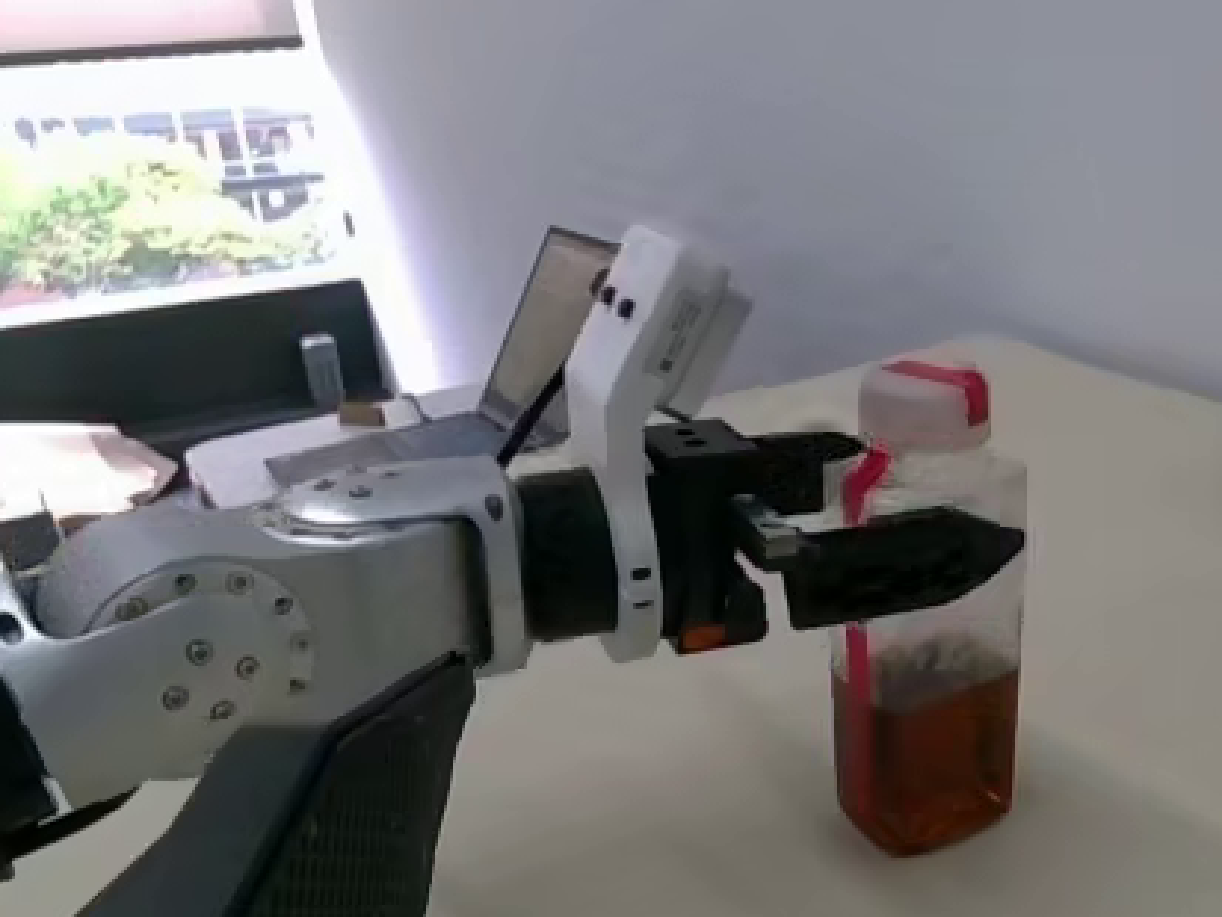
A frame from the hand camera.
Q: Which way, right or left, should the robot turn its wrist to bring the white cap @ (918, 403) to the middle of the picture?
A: right
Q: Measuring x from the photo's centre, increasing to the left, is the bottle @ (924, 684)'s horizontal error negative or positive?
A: negative
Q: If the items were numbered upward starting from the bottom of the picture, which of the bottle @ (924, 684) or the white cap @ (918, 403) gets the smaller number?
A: the bottle
